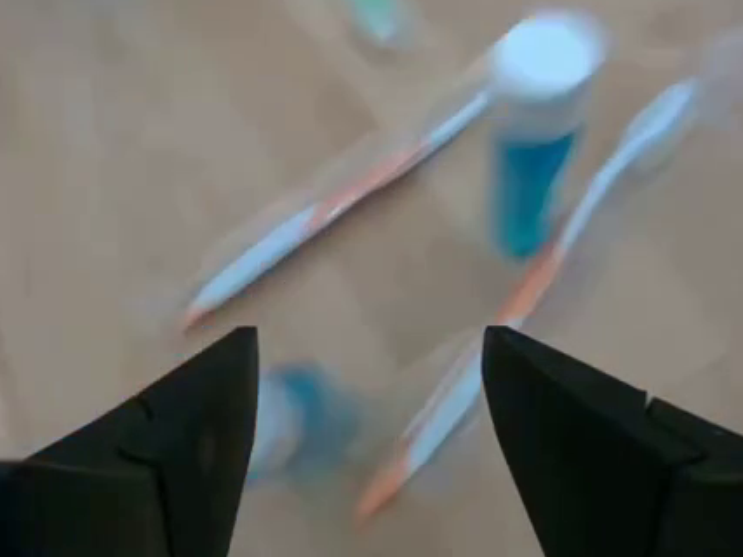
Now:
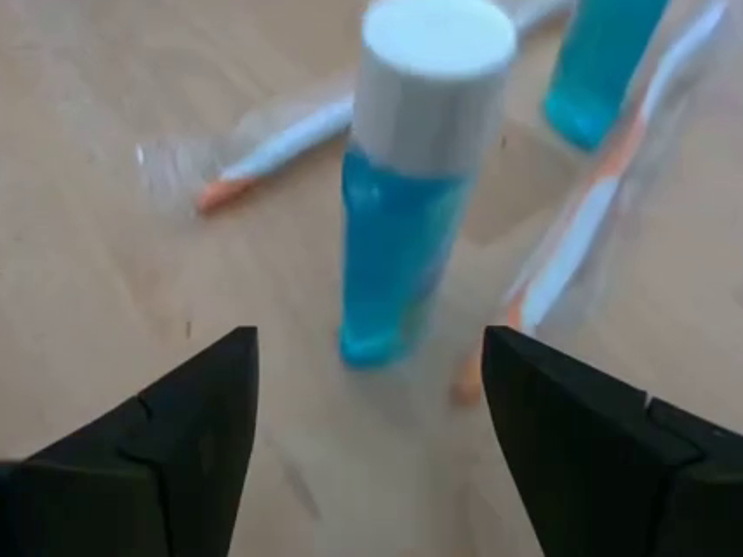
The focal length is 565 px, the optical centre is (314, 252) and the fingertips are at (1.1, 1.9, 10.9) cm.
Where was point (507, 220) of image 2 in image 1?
[426, 343]
